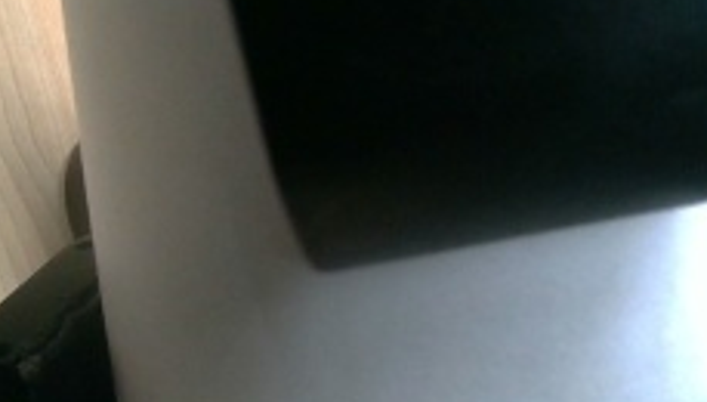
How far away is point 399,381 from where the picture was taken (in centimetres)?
5.3

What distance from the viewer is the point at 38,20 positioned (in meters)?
0.294

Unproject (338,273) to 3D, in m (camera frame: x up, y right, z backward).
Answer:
(-0.006, -0.001, -0.051)

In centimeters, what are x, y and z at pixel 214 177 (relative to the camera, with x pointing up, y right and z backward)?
(0.2, -1.0, -5.1)

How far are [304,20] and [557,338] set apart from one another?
0.101ft

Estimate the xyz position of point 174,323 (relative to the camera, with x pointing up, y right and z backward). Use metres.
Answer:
(-0.010, -0.015, -0.057)

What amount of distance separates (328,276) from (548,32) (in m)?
0.024

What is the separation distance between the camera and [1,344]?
6.5 cm

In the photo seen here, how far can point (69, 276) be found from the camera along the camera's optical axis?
0.079 metres

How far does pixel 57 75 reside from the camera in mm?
287

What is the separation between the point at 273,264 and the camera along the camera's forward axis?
5.2cm

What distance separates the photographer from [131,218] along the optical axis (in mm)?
57

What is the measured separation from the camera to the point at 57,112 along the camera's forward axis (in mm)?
274

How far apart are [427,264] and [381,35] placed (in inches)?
0.70

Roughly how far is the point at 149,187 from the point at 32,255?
192 millimetres

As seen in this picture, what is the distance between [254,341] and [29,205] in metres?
0.208

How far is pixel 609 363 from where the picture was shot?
0.053 metres
